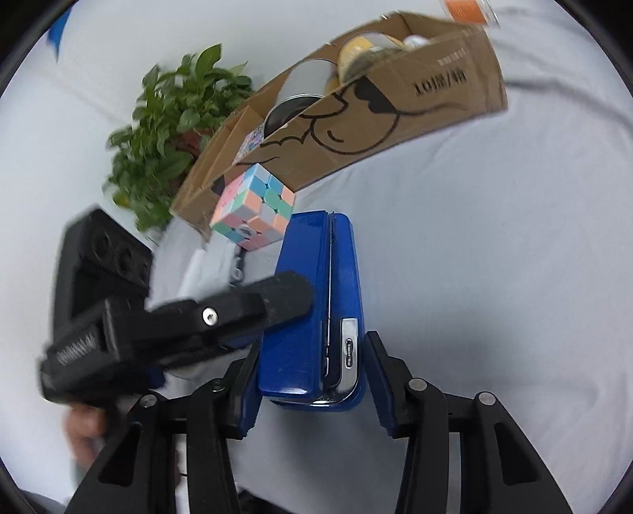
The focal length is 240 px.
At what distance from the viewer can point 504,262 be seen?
0.311ft

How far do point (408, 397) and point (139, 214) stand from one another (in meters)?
0.816

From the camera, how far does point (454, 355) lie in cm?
9.6

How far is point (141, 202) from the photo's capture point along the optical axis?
22.85 inches

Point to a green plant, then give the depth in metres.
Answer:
[174, 119], 0.430 metres

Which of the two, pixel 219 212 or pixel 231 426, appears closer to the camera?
pixel 231 426

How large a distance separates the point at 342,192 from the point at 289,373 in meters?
0.148

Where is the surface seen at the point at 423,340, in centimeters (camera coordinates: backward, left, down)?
(-10.9, -5.2, 3.4)

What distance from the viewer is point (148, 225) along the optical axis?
0.609 m

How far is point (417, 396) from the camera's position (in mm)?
68

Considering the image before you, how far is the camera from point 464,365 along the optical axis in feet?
0.298

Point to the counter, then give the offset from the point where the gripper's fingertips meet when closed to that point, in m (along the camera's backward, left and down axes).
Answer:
(494, 245), offset (0.028, -0.090, -0.050)

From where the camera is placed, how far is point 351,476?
0.318 ft

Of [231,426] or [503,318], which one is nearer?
[231,426]

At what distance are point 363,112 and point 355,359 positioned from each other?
181 millimetres

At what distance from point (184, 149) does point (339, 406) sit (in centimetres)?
67.8

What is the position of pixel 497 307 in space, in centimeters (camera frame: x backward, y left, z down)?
(-9.0, -8.4, 1.7)

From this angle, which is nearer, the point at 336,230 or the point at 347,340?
the point at 347,340

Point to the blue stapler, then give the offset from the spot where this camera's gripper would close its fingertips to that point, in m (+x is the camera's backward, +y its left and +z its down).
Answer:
[316, 312], offset (0.018, 0.002, -0.017)

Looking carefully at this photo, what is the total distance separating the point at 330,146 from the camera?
0.640 feet
